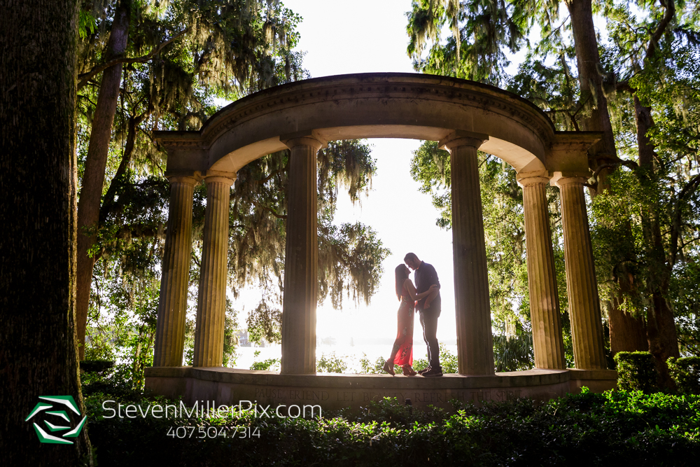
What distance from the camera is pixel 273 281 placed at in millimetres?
22359

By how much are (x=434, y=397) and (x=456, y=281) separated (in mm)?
2725

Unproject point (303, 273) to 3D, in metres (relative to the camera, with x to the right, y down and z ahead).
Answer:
(-1.10, 0.95, 11.01)

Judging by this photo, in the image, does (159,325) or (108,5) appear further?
(108,5)

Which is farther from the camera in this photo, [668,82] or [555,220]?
[555,220]

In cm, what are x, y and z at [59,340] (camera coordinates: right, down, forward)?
(-306, 113, 489)

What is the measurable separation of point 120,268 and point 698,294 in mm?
21671

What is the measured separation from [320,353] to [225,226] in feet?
37.3

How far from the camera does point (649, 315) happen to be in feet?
53.8

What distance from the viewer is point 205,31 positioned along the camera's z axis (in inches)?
750

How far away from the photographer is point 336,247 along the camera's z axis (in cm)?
2231

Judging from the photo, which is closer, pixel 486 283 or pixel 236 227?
pixel 486 283

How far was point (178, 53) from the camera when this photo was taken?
20.7m

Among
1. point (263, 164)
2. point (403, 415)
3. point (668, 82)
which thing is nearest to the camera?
point (403, 415)

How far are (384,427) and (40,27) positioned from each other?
21.3 feet

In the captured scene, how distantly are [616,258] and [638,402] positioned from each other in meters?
8.61

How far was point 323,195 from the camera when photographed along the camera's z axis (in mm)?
22234

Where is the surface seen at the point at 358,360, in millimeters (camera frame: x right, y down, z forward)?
(380, 5986, 21953)

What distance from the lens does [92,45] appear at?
1816cm

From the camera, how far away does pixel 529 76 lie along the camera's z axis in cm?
2106

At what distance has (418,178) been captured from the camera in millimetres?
26578

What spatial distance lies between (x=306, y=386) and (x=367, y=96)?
688 centimetres

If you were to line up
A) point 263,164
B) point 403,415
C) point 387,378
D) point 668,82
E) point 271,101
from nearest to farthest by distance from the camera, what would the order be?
point 403,415 → point 387,378 → point 271,101 → point 668,82 → point 263,164
